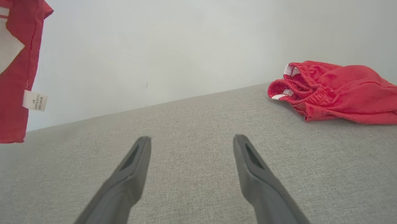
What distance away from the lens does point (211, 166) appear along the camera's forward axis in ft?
0.769

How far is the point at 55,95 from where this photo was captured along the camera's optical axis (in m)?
0.598

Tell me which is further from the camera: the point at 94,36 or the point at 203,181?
the point at 94,36

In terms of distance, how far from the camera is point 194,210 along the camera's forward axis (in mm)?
189

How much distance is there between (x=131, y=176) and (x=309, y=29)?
0.627 meters

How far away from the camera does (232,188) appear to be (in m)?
0.203

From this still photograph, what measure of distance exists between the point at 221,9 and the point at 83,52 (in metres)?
0.372

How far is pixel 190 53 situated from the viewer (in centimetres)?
57.3

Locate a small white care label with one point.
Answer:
[34, 100]

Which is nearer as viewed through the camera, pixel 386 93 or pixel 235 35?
pixel 386 93

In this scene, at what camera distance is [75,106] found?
61.4 centimetres

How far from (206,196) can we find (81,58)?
1.754 ft

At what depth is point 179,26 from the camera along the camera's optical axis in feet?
1.797

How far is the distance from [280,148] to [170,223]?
152 mm

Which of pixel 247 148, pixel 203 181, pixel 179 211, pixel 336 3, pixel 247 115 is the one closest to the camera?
pixel 247 148

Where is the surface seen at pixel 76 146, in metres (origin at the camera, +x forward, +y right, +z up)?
(0.325, -0.195, -0.055)

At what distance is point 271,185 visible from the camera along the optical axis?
76mm

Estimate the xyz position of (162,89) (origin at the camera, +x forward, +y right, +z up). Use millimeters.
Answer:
(608, -103, 64)
